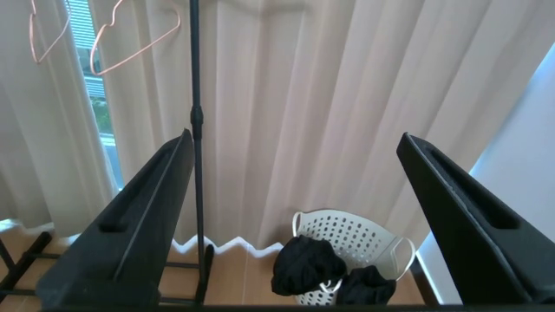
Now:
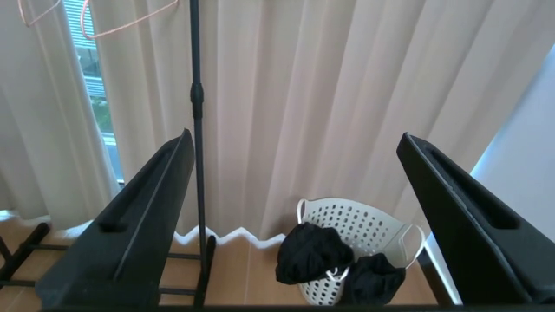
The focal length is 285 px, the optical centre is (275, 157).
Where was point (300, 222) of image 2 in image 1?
[295, 235]
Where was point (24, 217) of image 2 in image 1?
[27, 225]
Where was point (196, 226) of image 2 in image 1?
[194, 235]
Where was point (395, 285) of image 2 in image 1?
[386, 297]
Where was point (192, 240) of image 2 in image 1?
[190, 249]
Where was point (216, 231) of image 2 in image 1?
[214, 240]
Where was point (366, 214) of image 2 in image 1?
[359, 225]
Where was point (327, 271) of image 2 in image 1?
[320, 283]
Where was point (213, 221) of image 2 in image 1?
[211, 229]
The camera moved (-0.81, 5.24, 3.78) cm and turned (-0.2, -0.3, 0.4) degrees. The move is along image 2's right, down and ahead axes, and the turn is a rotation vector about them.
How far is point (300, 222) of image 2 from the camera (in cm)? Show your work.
In image 1: (295, 235)
Lens distortion: small
Without the rotation = (295, 235) rotated by (0.2, 0.3, -0.4) degrees = (297, 234)
Parallax in y = 234 - 222 = 12 px
Pixels from centre = 234 - 157 = 77 px
Depth = (focal length · move down - pixels from centre · move ahead) / parallax = (285 · 5.24 - 77 · 3.78) / 12 = (1493.4 - 291.06) / 12 = 1202.34 / 12 = 100.2 cm
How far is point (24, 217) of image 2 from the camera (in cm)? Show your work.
In image 1: (27, 225)
Lens distortion: small
Without the rotation = (27, 225) rotated by (0.2, 0.3, -0.4) degrees = (30, 225)
Parallax in y = 225 - 217 = 8 px, too small to triangulate
Depth ≈ 127.3 cm
